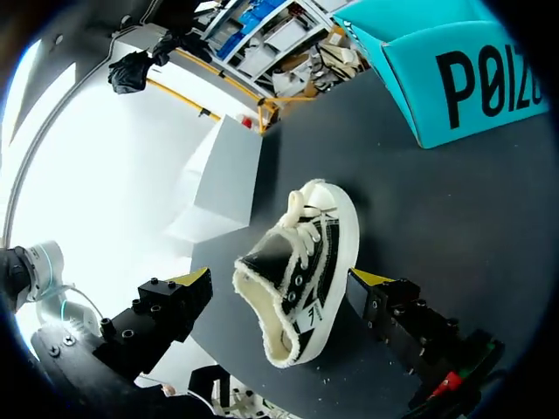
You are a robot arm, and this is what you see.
**Does the spot at pixel <196, 340> or the shoe @ <301, 271> sit farther from the camera?**
My answer is the spot at pixel <196, 340>.

**Please report the distance between the lens and the spot at pixel <287, 191>. Use centimetres.**
Roughly 36.6 centimetres.

**What distance is the spot at pixel <224, 102> from the camera at? Use centimetres.**
Approximately 184.4 centimetres.

**Compared with the spot at pixel <350, 319>, is the spot at pixel <348, 156> farther from the camera?**
yep

**What is the distance between the camera and the spot at pixel <417, 278>? Use centimetres.**
The camera is 14.9 centimetres from the spot at pixel <417, 278>.

**Please tell me the depth of the spot at pixel <170, 68> as seen from the camera. Use centimetres.**
Somewhere near 131.5 centimetres.

**Estimate the true distance between the shoe @ <301, 271> and the spot at pixel <224, 102>. Use centimetres.**
Straight line: 222.2 centimetres.

